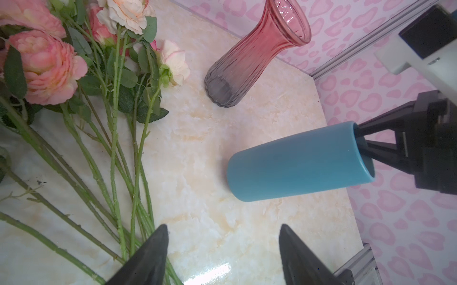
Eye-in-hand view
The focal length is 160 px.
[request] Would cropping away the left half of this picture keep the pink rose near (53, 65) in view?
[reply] No
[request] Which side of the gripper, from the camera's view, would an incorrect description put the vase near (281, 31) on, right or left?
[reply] Left
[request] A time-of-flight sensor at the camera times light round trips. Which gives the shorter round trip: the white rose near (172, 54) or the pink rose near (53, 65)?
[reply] The pink rose
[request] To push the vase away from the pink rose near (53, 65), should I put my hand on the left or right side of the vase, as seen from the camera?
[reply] Left
